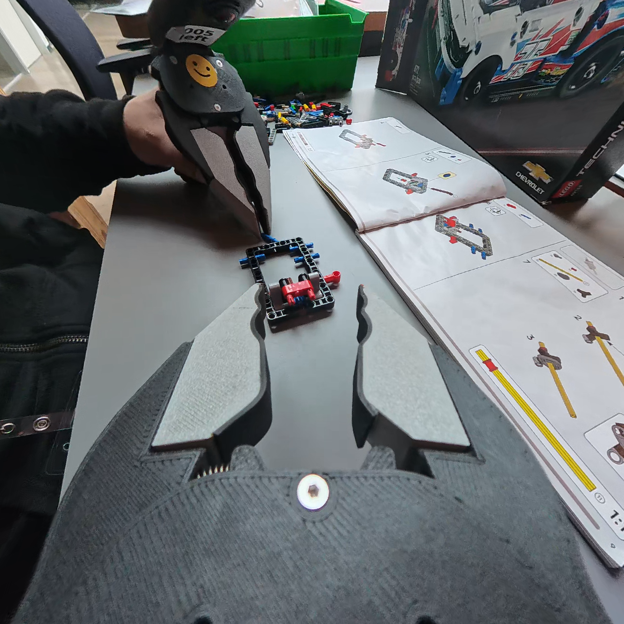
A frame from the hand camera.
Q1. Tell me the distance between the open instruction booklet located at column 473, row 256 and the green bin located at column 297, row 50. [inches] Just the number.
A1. 19

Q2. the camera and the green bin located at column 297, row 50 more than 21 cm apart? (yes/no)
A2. yes

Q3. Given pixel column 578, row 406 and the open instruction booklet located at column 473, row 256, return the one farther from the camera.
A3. open instruction booklet located at column 473, row 256

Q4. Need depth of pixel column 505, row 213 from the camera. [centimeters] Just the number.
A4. 28

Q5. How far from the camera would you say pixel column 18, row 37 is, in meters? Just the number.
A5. 2.99

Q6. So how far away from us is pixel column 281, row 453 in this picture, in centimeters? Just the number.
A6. 16

